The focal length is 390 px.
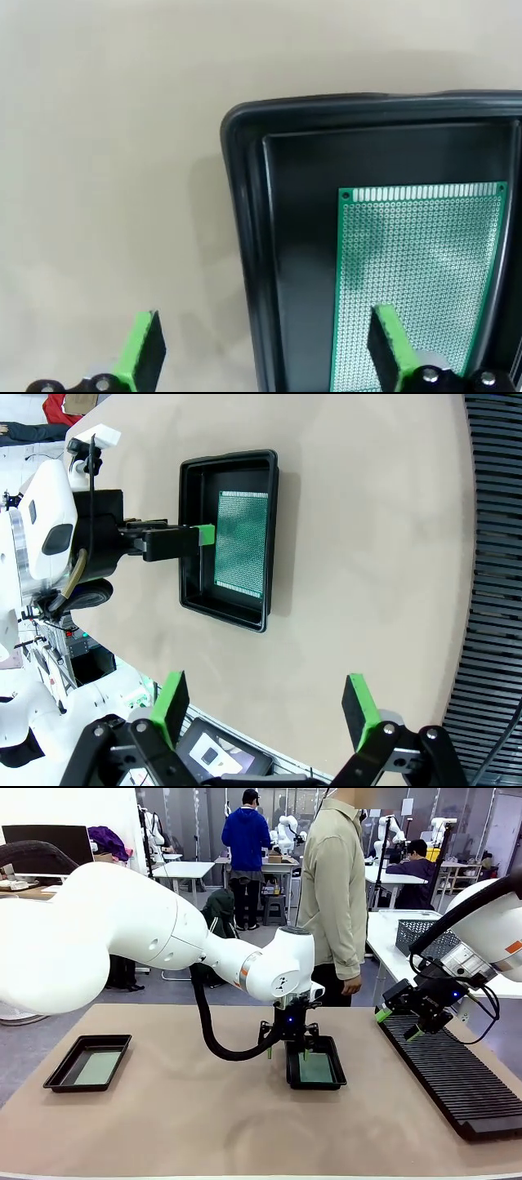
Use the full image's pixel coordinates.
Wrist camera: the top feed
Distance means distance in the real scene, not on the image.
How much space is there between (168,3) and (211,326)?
142 mm

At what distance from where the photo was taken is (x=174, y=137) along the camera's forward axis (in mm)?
149

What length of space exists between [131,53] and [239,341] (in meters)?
0.137

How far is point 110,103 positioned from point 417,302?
6.40 inches

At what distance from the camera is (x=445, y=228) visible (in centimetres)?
16.1

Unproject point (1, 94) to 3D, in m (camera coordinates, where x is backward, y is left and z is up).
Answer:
(-0.141, 0.113, 0.044)

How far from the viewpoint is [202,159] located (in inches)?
6.00

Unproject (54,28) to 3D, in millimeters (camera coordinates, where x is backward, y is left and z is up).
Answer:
(-134, 84, 68)

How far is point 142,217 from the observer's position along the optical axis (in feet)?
0.524

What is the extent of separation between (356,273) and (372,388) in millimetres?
78

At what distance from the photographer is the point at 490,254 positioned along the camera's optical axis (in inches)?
6.54

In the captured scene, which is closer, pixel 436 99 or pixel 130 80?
pixel 436 99

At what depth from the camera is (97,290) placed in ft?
0.560

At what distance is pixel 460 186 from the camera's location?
0.508ft

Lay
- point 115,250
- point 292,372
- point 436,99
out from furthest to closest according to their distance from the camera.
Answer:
point 292,372 > point 115,250 > point 436,99

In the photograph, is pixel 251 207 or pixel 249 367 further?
pixel 249 367

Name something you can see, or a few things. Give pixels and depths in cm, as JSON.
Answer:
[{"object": "green circuit board", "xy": [420, 276], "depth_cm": 16.8}]

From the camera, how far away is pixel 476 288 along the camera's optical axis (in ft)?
0.563
